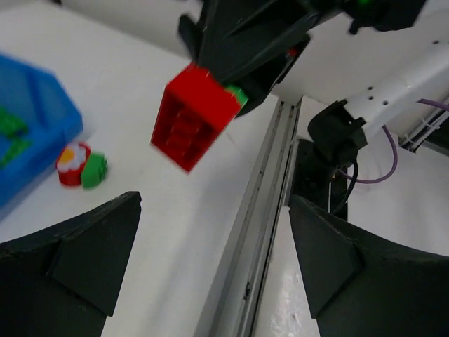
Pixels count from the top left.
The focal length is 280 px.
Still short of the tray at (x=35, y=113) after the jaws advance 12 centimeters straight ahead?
yes
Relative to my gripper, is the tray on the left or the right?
left
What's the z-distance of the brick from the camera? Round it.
roughly 13 centimeters
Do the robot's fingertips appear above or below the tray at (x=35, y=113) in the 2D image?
below
